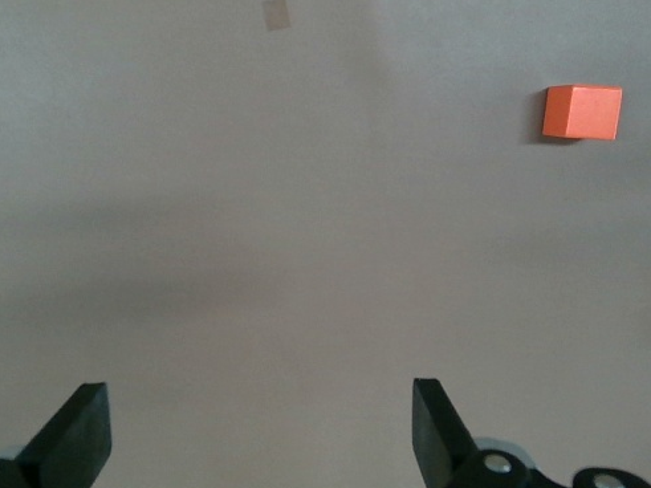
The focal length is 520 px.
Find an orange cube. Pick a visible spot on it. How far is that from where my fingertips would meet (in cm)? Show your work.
Where the fingertips would meet: at (263, 389), depth ≈ 16.4 cm
Orange cube: at (581, 110), depth ≈ 47.5 cm
Forward = object depth − fingertip depth = 47.5 − 16.4 = 31.1 cm
Right of the fingertips ≈ 27.6 cm
Down from the fingertips ≈ -14.1 cm
Straight-line distance = √(forward² + right² + down²) = √(31.1² + 27.6² + (-14.1)²) = 43.9 cm
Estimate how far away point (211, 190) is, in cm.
53.5
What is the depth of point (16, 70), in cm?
51.3
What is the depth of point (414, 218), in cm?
54.1
